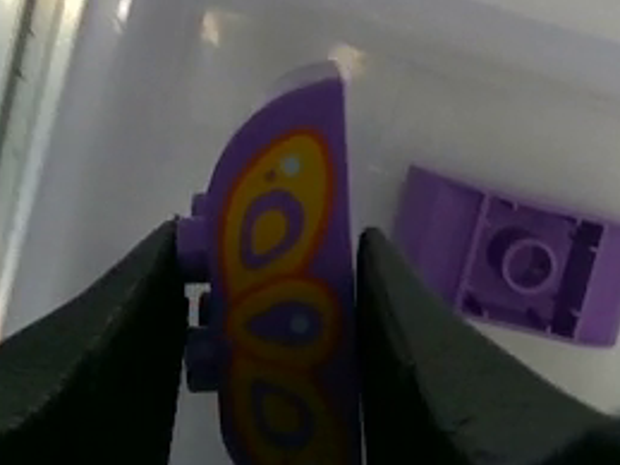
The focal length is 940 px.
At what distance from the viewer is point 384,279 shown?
11.8 cm

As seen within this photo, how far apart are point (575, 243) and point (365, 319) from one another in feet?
0.43

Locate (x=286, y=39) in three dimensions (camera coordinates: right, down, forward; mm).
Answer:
(-6, -49, 236)

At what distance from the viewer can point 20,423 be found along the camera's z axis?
73mm

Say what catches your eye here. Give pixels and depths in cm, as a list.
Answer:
- purple brick (525,262): 23.3 cm
- purple wing-shaped lego (290,293): 12.2 cm

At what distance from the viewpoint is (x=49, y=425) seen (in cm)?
7.4

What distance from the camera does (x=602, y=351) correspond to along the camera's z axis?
0.840 feet

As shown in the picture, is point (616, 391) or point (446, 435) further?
point (616, 391)

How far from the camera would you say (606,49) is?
240 mm

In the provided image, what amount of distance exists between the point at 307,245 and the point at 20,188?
0.15 m

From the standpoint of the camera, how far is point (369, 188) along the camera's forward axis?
9.61 inches

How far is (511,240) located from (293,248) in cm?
12.0

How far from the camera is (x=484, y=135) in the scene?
24.3cm

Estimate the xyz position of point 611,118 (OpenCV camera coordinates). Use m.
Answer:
(0.079, -0.030, 0.244)

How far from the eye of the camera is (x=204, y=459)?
256mm

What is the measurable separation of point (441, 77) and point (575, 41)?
0.04m
